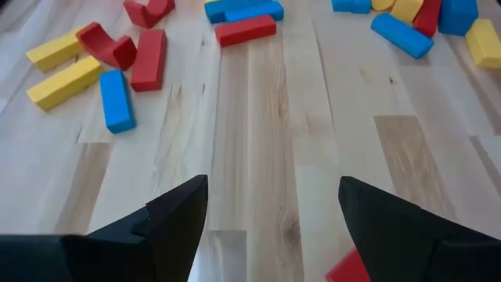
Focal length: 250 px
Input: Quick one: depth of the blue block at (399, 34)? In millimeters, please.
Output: 310 mm.
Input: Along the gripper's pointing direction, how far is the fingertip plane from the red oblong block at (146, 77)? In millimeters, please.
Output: 186 mm.
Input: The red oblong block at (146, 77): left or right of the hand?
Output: Left.
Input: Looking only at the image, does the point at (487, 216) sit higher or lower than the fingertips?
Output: Lower.
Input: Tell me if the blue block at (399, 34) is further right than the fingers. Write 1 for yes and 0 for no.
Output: 1
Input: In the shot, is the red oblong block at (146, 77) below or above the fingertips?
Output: Above.
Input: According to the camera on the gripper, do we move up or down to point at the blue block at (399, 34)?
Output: Up.
